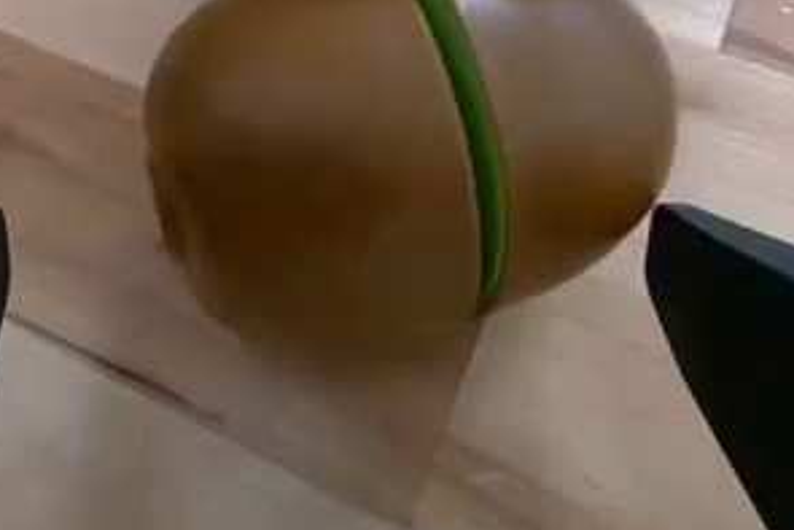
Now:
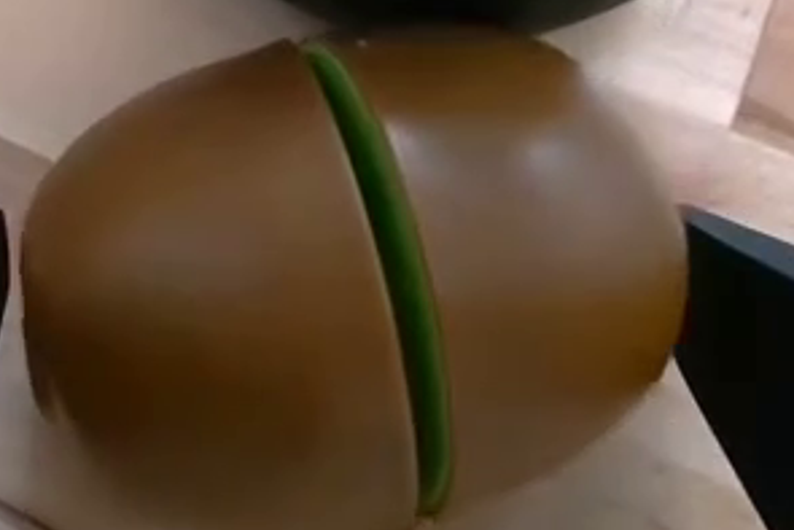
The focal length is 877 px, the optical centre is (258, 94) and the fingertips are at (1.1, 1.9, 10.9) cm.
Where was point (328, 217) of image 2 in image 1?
[408, 57]
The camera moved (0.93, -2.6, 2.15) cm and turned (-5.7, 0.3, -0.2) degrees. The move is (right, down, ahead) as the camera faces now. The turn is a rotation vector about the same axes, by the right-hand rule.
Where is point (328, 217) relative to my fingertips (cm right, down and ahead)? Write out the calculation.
In image 1: (408, 57)
Lens distortion: small
With the camera's turn undone = (408, 57) rotated by (5.7, -0.3, 0.2) degrees = (405, -30)
Parallax in y = -30 - 217 = -247 px
Pixels from centre = -30 - 94 = -124 px
Depth = (focal length · move down - pixels from centre · move ahead) / parallax = (877 · (-2.6) - (-124) · 2.15) / (-247) = (-2280.2 - (-266.6)) / (-247) = -2013.6 / (-247) = 8.2 cm
Right of the camera = (x - centre x) · depth / focal length = (328 - 258) · 8.2 / 877 = 0.7 cm
Down from the camera = (y - centre y) · depth / focal length = (217 - 94) · 8.2 / 877 = 1.2 cm
From the fingertips = (right, down, depth) - fingertips = (0.7, 1.2, 8.2) - (1.1, 1.9, 10.9) = (-0.4, -0.7, -2.7) cm
Between the fingers? maybe
